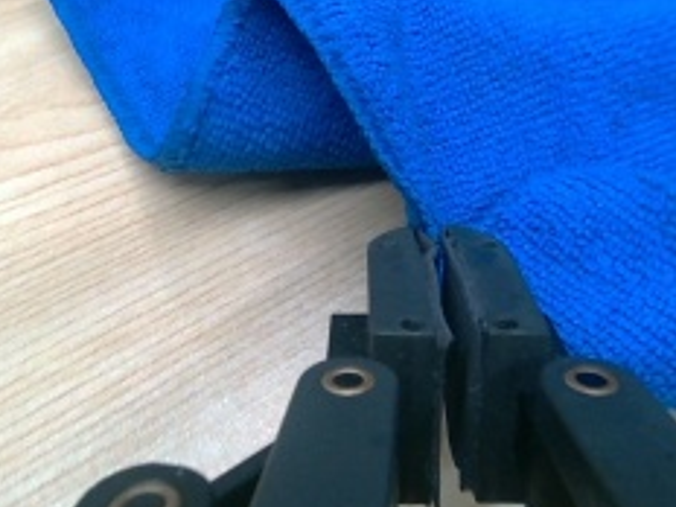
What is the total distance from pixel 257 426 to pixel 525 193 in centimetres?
6.5

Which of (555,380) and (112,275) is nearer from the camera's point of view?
(555,380)

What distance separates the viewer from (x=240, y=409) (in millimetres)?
117

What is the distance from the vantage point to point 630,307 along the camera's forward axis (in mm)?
95

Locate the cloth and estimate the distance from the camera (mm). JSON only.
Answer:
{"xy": [651, 115], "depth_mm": 130}

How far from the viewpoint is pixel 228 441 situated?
0.114 m

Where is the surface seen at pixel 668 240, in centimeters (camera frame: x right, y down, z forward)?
(5.2, -0.2, 9.7)

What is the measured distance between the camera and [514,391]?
76 mm

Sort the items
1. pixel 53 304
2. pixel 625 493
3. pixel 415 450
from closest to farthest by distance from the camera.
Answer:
pixel 625 493, pixel 415 450, pixel 53 304

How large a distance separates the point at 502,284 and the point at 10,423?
9.3 cm

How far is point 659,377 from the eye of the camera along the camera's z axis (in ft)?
0.294

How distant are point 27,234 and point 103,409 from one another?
46mm

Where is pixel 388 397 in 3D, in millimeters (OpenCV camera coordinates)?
(6, 16, 69)

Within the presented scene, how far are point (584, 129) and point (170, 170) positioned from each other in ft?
0.298

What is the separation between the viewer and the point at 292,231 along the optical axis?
5.36 inches

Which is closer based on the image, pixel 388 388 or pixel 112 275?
pixel 388 388

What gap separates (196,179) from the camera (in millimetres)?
145

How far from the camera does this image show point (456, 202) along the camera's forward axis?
0.116 metres
